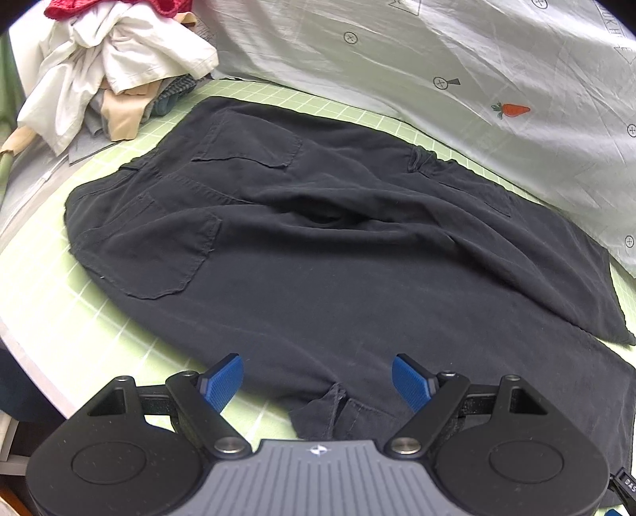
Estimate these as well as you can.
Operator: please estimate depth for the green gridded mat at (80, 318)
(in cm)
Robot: 22.7
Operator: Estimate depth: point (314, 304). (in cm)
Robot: 26.9
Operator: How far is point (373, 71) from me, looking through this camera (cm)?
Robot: 46.0
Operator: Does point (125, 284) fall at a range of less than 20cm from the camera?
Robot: No.
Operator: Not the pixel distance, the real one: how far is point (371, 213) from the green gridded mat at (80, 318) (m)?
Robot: 0.333
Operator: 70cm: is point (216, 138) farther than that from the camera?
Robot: No.
